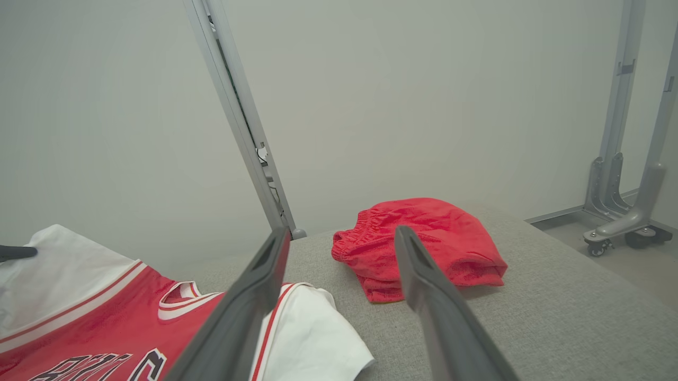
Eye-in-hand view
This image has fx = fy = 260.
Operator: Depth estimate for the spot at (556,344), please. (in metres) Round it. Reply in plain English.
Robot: The depth of the spot at (556,344) is 0.20 m.
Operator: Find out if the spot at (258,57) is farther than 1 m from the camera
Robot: no
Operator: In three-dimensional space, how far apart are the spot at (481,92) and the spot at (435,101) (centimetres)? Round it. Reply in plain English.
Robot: The 3D distance between the spot at (481,92) and the spot at (435,101) comes to 12 cm.
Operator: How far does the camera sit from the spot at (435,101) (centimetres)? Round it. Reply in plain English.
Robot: The estimated depth of the spot at (435,101) from the camera is 67 cm.
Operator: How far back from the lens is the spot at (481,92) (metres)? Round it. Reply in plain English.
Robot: Along the camera's viewing axis, the spot at (481,92) is 0.68 m out.
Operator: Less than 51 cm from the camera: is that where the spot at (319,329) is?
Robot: yes
